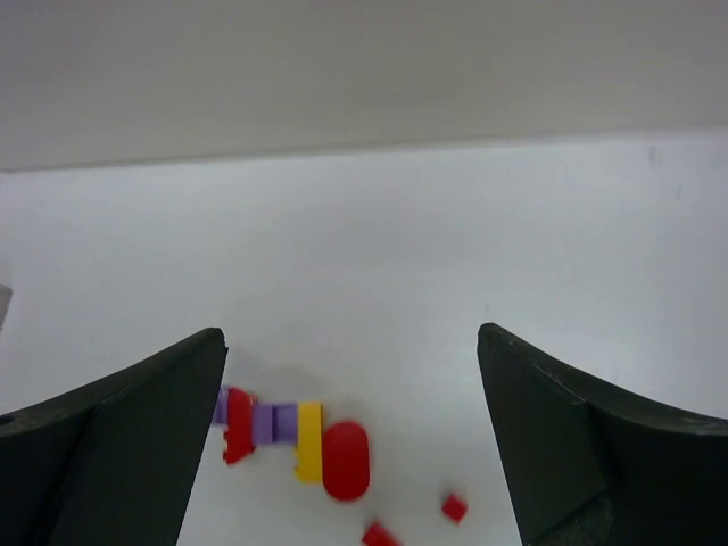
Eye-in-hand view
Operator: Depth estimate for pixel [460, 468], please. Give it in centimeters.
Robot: Looks like 37.4 centimeters.
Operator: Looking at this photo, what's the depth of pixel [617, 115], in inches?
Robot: The camera is 16.0 inches from pixel [617, 115].
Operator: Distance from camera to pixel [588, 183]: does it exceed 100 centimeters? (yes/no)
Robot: no
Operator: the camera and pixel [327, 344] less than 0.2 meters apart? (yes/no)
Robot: no
